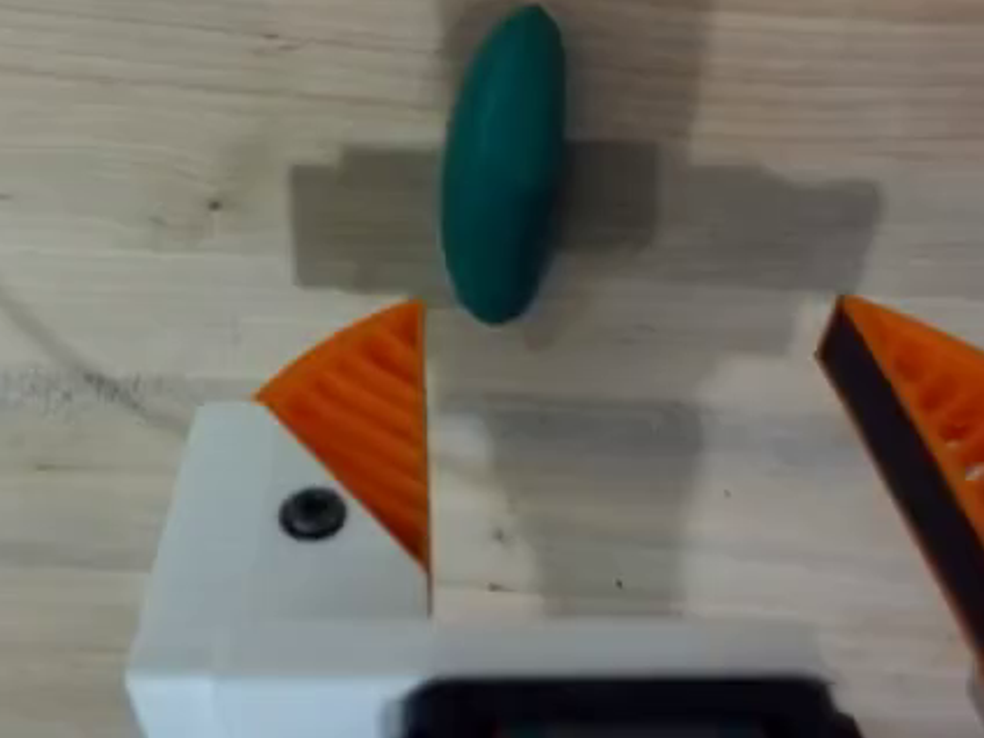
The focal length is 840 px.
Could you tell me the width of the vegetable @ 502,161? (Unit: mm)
35
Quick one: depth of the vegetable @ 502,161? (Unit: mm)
229
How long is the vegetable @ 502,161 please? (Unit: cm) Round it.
9
